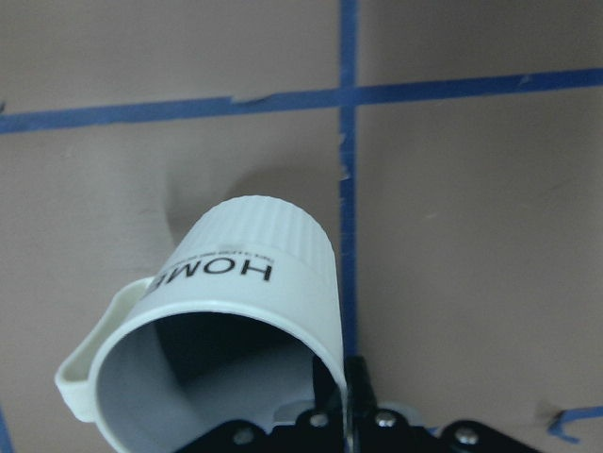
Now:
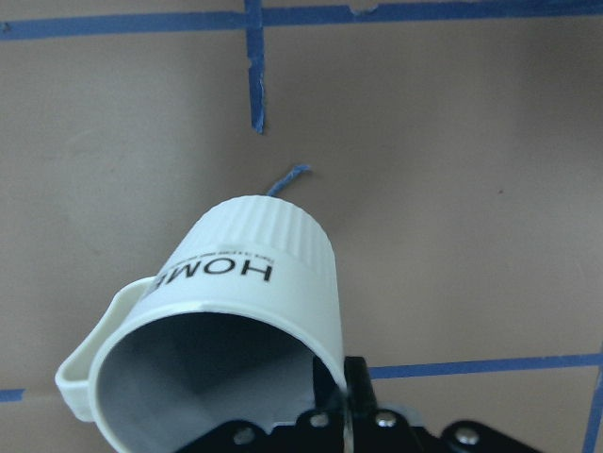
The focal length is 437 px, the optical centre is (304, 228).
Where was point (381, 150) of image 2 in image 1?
out of view
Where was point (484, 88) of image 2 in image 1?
out of view
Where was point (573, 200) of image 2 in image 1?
out of view
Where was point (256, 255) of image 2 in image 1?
moved
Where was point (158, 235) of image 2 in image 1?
[541, 286]
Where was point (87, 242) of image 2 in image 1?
[475, 297]
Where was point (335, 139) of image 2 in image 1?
out of view
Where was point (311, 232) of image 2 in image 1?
moved
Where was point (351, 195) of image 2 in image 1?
out of view
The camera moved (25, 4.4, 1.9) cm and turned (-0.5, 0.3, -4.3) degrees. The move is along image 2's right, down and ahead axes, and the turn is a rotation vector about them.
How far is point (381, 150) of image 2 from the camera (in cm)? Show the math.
Match in image 1: out of view, so can't triangulate
Estimated depth ≈ 27.0 cm
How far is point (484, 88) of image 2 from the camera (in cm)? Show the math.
Match in image 1: out of view, so can't triangulate
Estimated depth ≈ 26.3 cm
